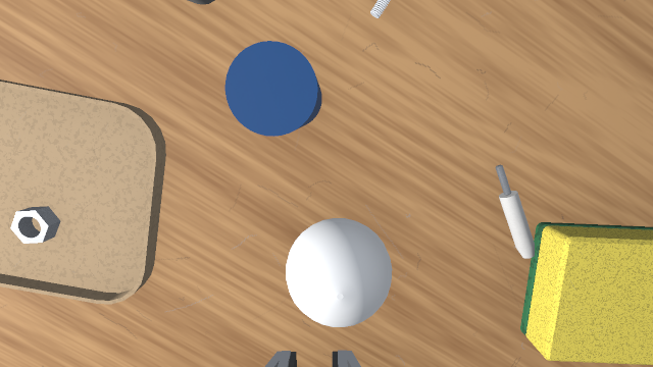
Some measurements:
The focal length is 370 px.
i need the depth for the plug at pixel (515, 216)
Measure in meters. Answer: Approximately 0.212 m
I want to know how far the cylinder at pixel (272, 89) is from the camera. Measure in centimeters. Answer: Approximately 13.1 cm
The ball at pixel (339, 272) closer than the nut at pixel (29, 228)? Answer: Yes
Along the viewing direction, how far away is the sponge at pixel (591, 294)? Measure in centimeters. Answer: Approximately 19.9 cm
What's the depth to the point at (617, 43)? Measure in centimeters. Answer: Approximately 20.3 cm
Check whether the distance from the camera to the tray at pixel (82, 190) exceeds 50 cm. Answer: No
